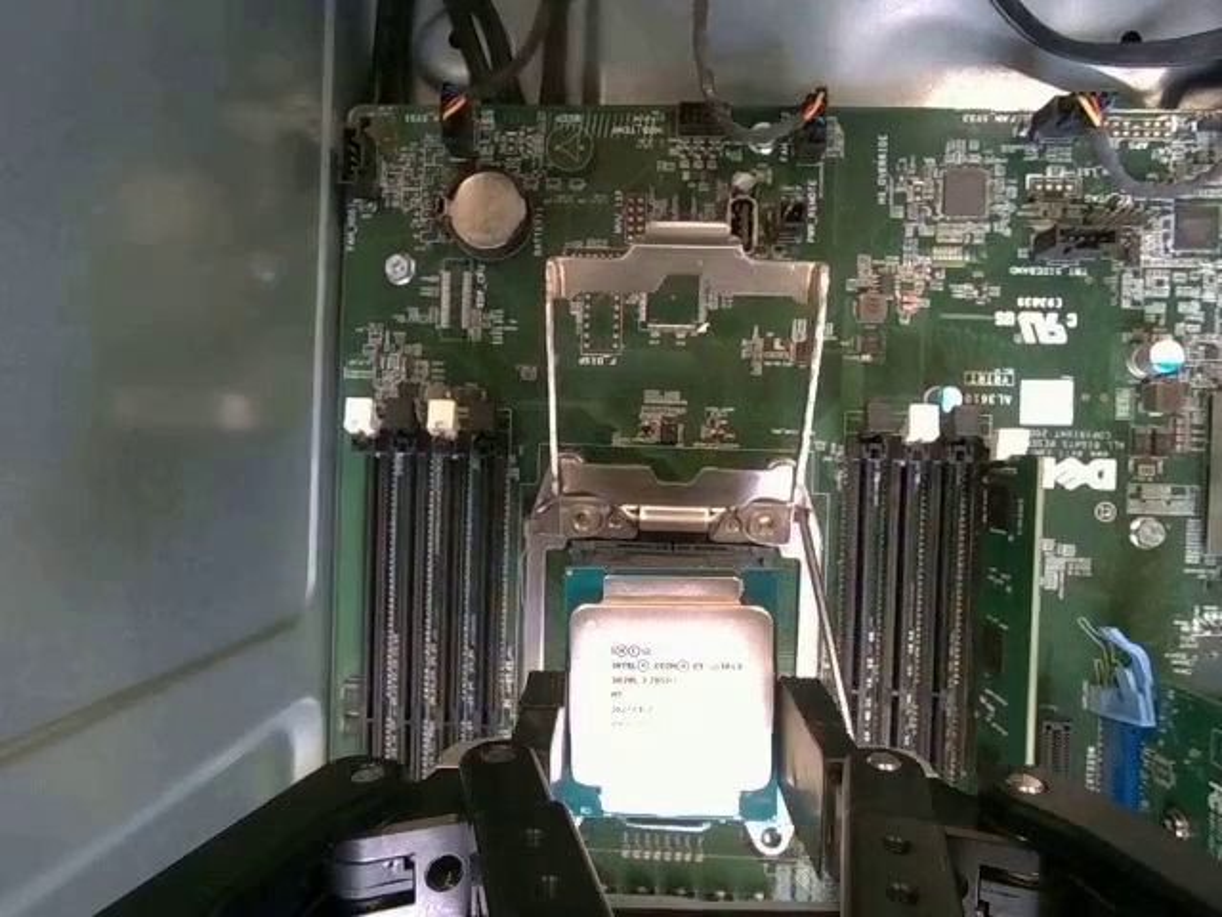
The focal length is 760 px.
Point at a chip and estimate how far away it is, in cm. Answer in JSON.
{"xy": [965, 186], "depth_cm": 19.1}
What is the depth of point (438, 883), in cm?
10.1
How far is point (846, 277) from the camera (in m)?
0.193
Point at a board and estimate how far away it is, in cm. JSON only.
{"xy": [927, 211], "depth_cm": 19.2}
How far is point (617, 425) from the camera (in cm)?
19.7
